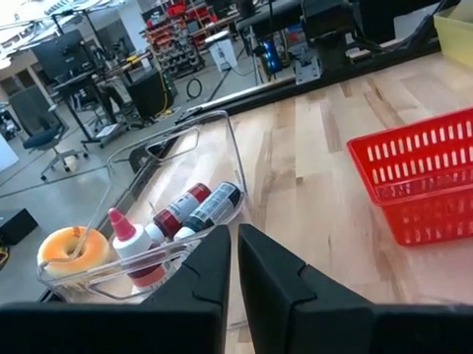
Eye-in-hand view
fingertips → the bottle seen at x=161, y=229:
27 centimeters.
the container seen at x=437, y=165 horizontal side vs hand:
Right.
end effector to the container seen at x=437, y=165 axial:
20 centimeters.
